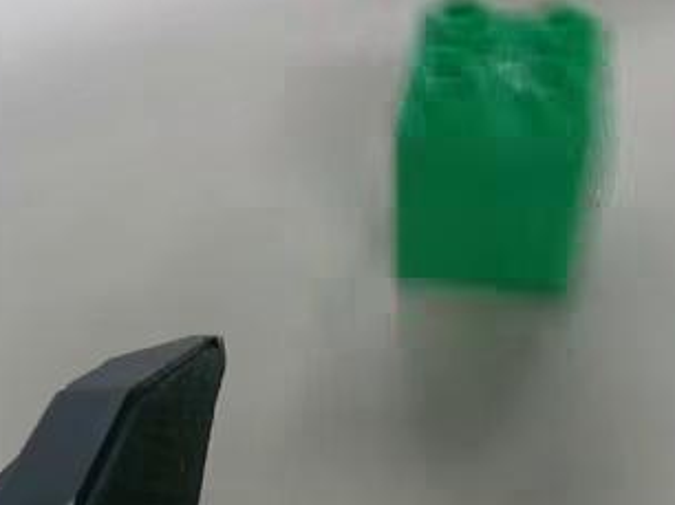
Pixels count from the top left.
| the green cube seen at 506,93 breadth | 3.3 centimeters. |
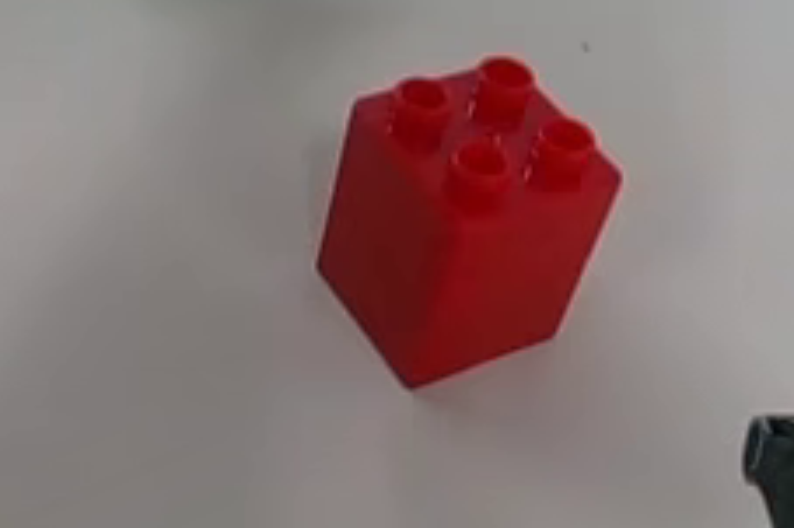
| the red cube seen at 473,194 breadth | 4.8 centimeters. |
